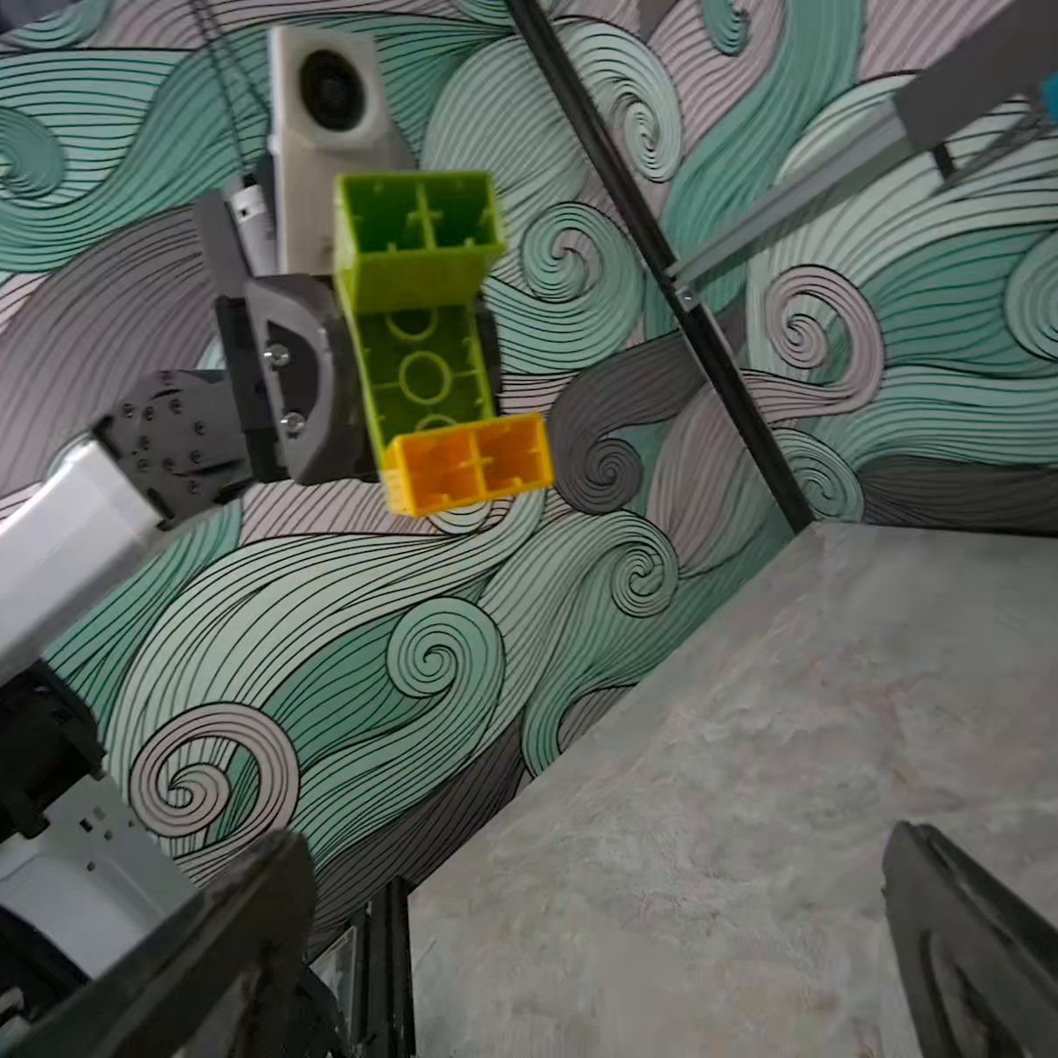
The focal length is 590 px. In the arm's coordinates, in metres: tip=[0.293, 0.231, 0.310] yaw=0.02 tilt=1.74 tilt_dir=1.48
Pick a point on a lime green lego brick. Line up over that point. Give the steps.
Lime green lego brick: at (396, 244)
Where the gripper would land: below the picture
Gap right in the picture ≈ 0.020 m
Gap up in the picture ≈ 0.051 m
Picture right, in the arm's axes = (cos(yaw), sin(yaw)) = (cos(0.02), sin(0.02)) = (1.000, 0.020)
Picture up, in the arm's axes = (-sin(yaw), cos(yaw)) = (-0.020, 1.000)
Move = gap right × picture right + gap up × picture up = 0.020 × (1.000, 0.020) + 0.051 × (-0.020, 1.000) = (0.019, 0.051) m
Goal = tip + move = (0.293, 0.231) + (0.019, 0.051) = (0.312, 0.282) m
Distance to move = √(0.019² + 0.051²) = 0.054 m
Lined up before moving (within 0.02 m)? 0.054 ≥ 0.02, so no
